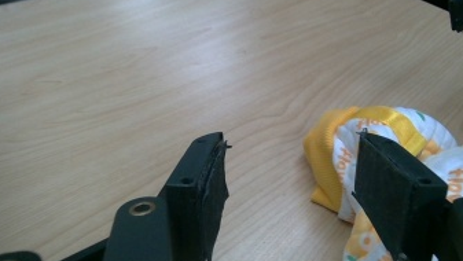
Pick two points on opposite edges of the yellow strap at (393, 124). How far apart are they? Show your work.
Physical size: about 4.0 cm
Edge pixels: (368, 107), (423, 145)
Apparent size = sqrt((423 - 368)^2 + (145 - 107)^2) = 67 px
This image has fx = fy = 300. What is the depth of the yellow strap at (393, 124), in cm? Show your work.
Depth = focal length * physical size / apparent size = 300 * 4.0 / 67 = 17.9 cm
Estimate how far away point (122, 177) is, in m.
0.217
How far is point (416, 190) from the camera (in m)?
0.070
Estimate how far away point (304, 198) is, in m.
0.216
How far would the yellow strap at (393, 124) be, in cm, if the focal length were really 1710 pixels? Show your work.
Depth = focal length * physical size / apparent size = 1710 * 4.0 / 67 = 102.1 cm
